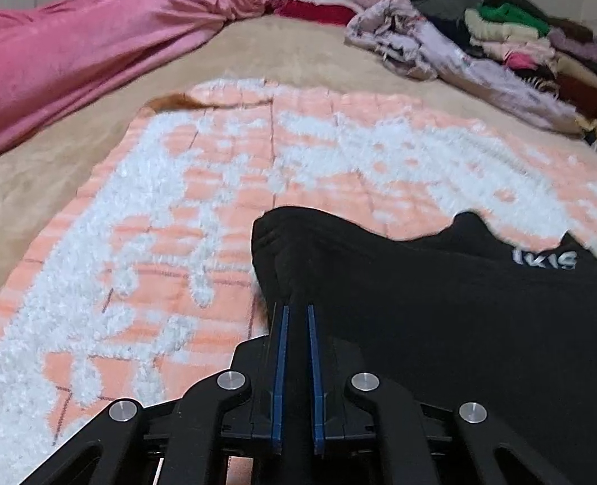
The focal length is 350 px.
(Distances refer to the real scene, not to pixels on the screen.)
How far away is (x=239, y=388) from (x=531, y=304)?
182mm

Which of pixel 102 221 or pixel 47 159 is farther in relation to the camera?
pixel 47 159

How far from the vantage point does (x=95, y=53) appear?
14.62 inches

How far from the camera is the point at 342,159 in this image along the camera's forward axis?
31.4 centimetres

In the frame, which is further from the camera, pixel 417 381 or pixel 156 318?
pixel 156 318

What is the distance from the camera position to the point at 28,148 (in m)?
0.285

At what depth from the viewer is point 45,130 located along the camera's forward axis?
1.058ft

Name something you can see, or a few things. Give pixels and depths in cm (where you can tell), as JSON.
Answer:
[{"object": "pink quilt", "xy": [16, 59]}, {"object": "small black garment", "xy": [493, 323], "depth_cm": 15.5}]

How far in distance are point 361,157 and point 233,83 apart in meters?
0.222

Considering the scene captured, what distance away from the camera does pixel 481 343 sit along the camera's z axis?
0.144 m

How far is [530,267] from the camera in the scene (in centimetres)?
20.5

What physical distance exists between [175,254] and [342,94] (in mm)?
391

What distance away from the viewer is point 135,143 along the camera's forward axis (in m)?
0.291

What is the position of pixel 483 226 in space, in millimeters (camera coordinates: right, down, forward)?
(133, -10, 223)

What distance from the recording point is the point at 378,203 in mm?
266

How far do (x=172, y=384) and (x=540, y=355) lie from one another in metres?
0.184

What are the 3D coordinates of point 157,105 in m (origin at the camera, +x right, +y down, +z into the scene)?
(-0.161, -0.155, 0.350)

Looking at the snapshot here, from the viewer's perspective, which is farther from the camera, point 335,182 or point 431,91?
point 431,91
